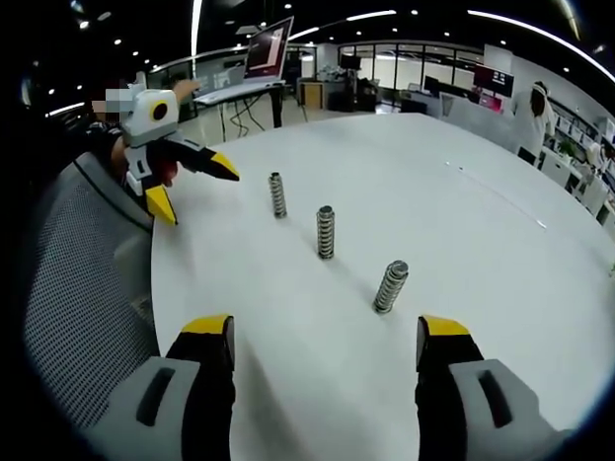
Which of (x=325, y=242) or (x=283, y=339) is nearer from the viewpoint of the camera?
(x=283, y=339)

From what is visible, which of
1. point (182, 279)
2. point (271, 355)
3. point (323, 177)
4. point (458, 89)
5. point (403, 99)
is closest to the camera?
point (271, 355)

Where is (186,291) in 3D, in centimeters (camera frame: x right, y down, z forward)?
(-12.8, 6.4, 18.6)

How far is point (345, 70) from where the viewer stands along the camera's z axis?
351.2cm

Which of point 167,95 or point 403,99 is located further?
point 403,99

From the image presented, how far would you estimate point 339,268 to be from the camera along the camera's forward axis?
0.201 metres

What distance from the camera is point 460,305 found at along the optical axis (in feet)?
0.491

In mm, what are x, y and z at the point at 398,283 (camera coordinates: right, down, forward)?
(62, 37, 131)

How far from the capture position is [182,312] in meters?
0.168

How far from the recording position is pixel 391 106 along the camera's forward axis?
3.776 metres

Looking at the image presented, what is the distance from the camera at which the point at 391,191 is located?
0.303m

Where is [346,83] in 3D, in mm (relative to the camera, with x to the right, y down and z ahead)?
(805, -3156, 3619)

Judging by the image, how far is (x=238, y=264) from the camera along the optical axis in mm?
213

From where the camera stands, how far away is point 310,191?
1.026 ft

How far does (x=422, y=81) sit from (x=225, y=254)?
537.8 cm

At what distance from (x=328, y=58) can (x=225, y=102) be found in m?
5.256

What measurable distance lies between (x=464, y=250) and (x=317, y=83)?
4.847 m

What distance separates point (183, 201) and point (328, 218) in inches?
11.12

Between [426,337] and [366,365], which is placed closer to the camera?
[426,337]

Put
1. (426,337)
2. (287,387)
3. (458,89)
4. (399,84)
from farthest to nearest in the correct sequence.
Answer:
(399,84), (458,89), (287,387), (426,337)

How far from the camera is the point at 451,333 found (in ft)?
0.205

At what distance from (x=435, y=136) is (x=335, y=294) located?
26.39 inches

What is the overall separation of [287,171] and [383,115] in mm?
674
